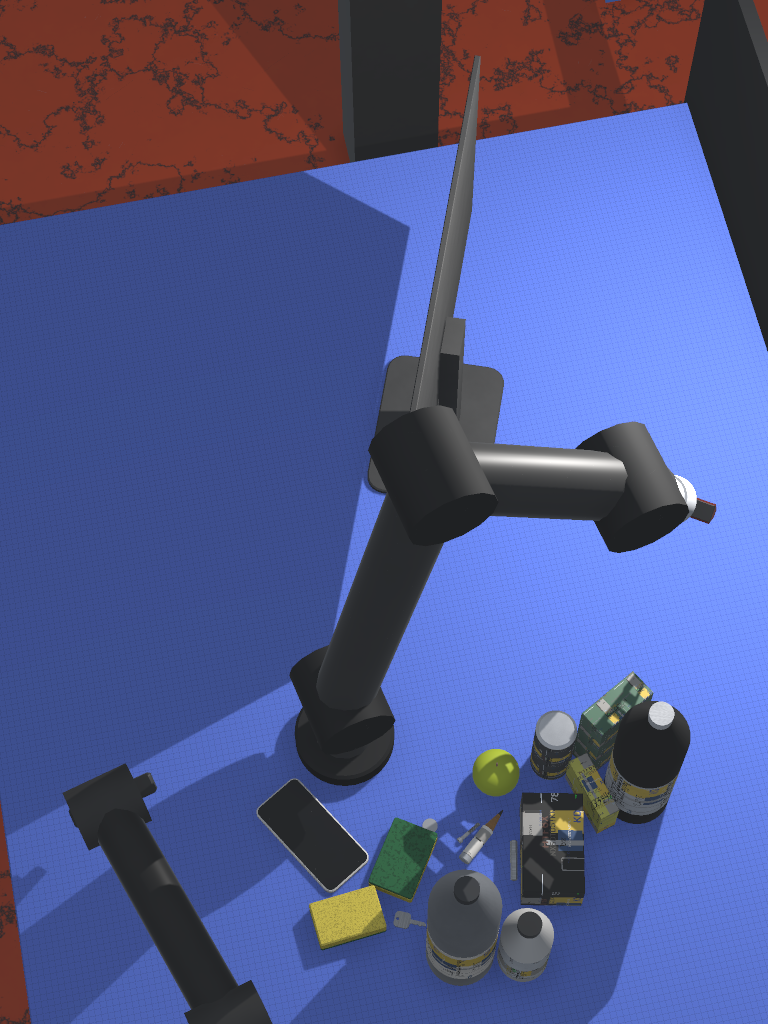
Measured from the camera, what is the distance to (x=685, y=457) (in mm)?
3036

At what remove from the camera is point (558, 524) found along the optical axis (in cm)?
299.4

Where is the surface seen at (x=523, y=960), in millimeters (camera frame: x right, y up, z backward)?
(171, -549, -2622)

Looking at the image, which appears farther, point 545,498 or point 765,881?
point 765,881

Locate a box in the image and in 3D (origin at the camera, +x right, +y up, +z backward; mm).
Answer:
(608,719), at (283, -261, -2701)

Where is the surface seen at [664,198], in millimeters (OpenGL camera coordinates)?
(421, 471, -3218)

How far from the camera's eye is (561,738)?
2722 millimetres

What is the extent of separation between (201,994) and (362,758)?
23.06 inches

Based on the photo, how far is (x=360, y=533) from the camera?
299.0cm

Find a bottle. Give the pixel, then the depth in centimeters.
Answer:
(646,760), 259.6 centimeters

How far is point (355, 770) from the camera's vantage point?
2810 mm

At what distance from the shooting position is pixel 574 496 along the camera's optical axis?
2.296m

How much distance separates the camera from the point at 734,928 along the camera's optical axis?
9.036 feet

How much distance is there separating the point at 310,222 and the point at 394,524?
104.2cm

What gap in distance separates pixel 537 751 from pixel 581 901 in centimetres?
19.9

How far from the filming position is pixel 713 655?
9.551 ft

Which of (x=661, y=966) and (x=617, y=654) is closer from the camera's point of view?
(x=661, y=966)

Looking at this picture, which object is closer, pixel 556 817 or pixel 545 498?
pixel 545 498

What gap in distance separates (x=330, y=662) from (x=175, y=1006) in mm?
503
